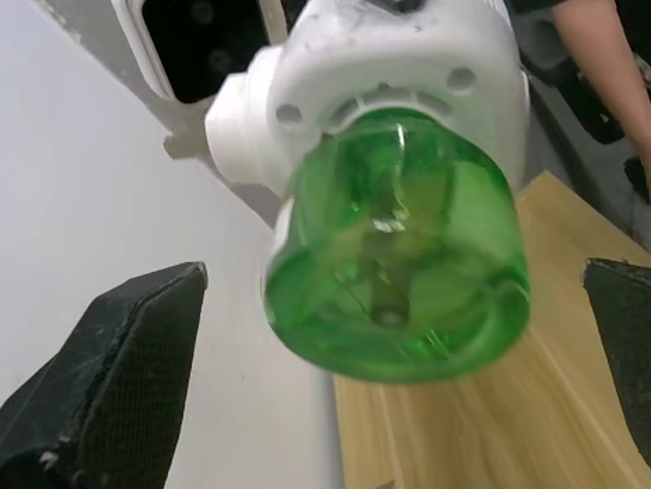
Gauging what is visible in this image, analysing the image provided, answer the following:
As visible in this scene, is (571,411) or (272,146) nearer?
(272,146)

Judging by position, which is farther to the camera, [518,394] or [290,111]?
[518,394]

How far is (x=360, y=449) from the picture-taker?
51.2 centimetres

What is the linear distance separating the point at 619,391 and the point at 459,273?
1.31 inches

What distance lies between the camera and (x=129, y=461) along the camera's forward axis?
70 mm

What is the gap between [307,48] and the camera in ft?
0.365

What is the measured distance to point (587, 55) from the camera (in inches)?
30.02

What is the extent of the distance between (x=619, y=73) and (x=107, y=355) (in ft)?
2.801

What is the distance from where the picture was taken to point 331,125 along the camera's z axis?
11.5cm

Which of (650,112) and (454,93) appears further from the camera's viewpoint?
(650,112)

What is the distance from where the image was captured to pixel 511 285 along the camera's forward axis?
9.4cm

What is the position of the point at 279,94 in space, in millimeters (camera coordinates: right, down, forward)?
(-10, -31, 114)

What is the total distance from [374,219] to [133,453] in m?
0.048

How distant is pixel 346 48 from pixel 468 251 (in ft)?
0.157

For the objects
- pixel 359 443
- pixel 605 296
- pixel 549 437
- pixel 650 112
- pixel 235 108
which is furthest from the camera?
pixel 650 112

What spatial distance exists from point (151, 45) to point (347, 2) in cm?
9.1

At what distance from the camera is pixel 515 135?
0.118 m

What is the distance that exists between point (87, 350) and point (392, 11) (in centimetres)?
8.4

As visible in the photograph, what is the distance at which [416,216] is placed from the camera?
0.089 meters

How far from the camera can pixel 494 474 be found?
38.6 cm

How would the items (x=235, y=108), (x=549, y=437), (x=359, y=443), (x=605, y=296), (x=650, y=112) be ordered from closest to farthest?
1. (x=605, y=296)
2. (x=235, y=108)
3. (x=549, y=437)
4. (x=359, y=443)
5. (x=650, y=112)

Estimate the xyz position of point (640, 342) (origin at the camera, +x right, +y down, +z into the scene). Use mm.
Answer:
(48, 15, 83)

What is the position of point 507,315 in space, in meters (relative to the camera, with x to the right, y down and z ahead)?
(0.032, 0.013, 0.097)
